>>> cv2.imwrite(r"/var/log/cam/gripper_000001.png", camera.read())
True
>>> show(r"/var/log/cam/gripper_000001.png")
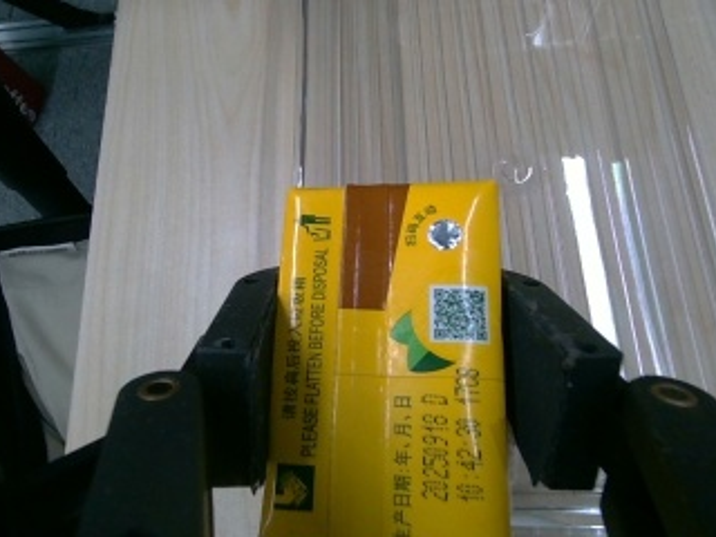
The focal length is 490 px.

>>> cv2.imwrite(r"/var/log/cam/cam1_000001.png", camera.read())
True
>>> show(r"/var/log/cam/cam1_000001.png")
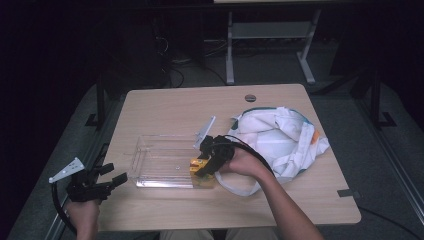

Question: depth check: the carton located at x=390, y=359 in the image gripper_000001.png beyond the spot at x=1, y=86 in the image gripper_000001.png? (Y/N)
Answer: N

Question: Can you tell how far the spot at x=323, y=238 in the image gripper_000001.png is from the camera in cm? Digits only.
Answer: 7.5

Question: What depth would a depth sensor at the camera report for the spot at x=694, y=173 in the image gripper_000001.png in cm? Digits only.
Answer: 20.6

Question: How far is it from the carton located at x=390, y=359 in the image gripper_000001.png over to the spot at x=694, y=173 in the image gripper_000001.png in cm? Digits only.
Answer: 20.0

